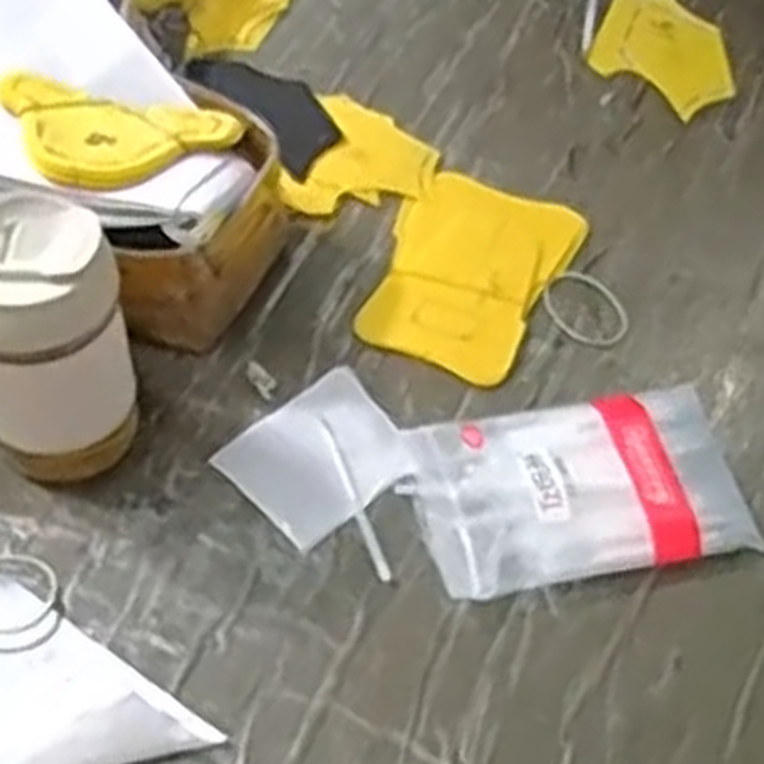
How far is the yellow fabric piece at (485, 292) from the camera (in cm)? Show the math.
Edges: (506, 192), (436, 366)
Physical span: about 12.0 cm
Apparent span = sqrt((506 - 436)^2 + (366 - 192)^2) = 188 px
Focal length: about 1300 px
Depth = focal length * physical span / apparent span = 1300 * 12.0 / 188 = 83.0 cm
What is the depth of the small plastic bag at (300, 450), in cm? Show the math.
Edges: (252, 503), (381, 407)
Physical span: about 9.2 cm
Apparent span = sqrt((381 - 252)^2 + (503 - 407)^2) = 161 px
Depth = focal length * physical span / apparent span = 1300 * 9.2 / 161 = 74.3 cm
